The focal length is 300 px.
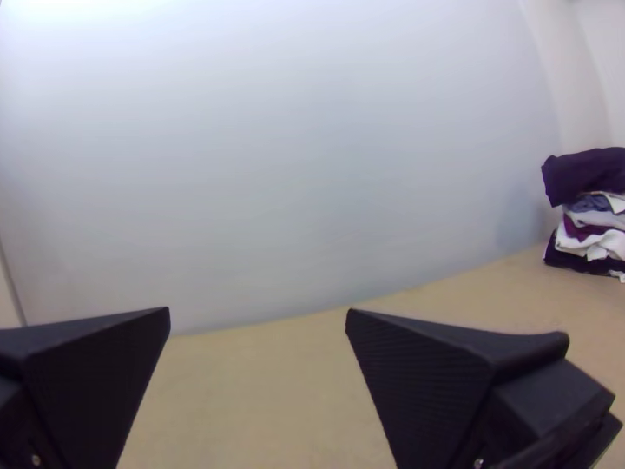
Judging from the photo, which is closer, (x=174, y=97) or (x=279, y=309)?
(x=174, y=97)

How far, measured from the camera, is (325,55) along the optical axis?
1.897ft

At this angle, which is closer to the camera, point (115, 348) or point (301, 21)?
point (115, 348)

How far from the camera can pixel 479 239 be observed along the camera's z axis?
0.75 m

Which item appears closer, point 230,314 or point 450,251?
point 230,314

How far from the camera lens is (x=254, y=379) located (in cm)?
40.5

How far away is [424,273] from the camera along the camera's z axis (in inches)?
27.96

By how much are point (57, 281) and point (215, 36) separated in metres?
0.66

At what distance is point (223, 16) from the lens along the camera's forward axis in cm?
50.6

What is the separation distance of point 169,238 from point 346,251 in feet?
1.22

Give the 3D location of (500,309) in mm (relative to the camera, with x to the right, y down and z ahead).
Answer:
(366, 136, 479)

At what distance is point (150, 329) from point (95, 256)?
58.9 centimetres

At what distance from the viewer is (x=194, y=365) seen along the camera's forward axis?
452mm

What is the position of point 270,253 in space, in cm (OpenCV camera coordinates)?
(-8.6, 3.8, 60.7)

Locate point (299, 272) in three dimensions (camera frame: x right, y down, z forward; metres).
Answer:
(-0.026, 0.079, 0.628)

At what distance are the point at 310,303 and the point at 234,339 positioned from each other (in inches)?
7.31

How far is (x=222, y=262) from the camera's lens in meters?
0.58

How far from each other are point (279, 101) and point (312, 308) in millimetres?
447

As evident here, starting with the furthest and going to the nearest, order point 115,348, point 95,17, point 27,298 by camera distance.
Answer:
point 27,298 > point 95,17 > point 115,348

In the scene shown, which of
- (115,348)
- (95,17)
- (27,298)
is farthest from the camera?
(27,298)

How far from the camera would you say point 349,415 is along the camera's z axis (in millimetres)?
316

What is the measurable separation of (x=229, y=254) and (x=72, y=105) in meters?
0.49

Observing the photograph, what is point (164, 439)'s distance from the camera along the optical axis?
27.8 centimetres
